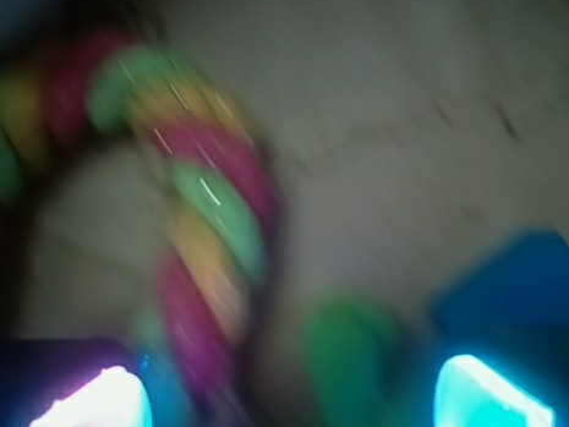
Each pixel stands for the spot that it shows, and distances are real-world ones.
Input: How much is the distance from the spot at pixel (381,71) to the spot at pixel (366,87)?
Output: ~0.005 m.
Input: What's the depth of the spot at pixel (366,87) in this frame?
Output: ~0.094 m.
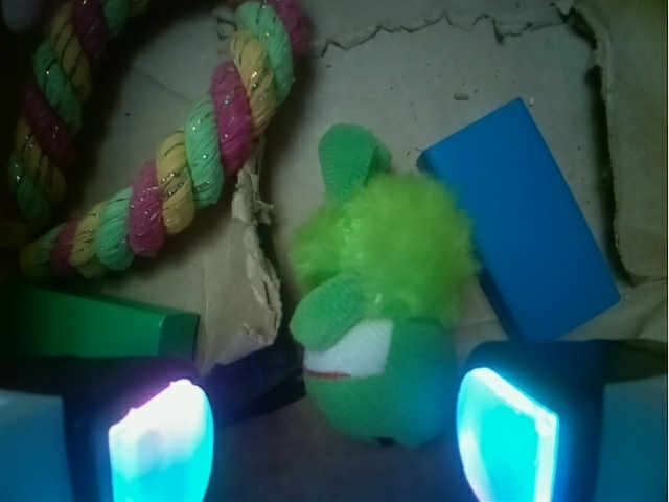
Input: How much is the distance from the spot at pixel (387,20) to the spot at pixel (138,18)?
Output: ~0.077 m.
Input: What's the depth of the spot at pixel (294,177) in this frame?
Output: ~0.102 m.
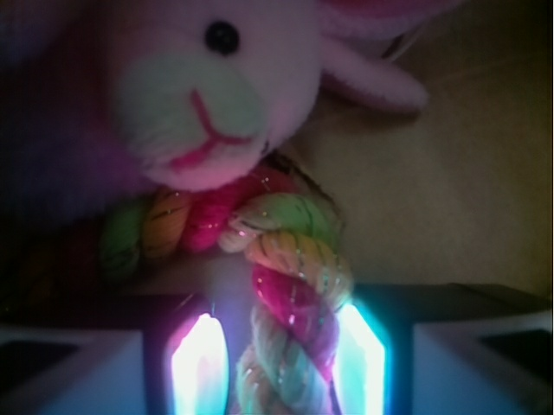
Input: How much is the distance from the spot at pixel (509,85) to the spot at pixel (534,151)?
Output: ~0.019 m.
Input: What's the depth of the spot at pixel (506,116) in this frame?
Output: ~0.065 m.
